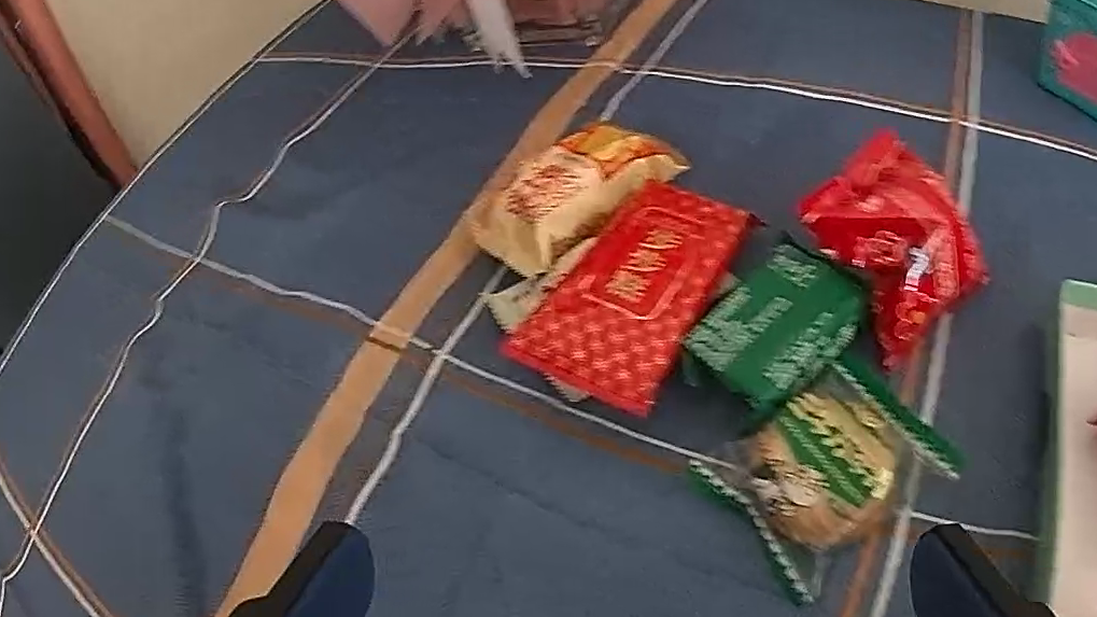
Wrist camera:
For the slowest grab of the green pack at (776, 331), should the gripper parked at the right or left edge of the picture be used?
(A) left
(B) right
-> A
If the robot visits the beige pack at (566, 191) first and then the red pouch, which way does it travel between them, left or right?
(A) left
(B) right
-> B
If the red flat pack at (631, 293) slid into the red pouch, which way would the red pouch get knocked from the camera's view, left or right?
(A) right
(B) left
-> A
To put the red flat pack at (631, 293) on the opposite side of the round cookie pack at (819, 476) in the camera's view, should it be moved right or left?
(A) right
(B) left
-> A
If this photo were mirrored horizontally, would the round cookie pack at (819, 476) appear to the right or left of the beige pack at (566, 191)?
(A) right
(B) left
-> B
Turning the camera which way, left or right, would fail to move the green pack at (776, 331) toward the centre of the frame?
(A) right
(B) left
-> B
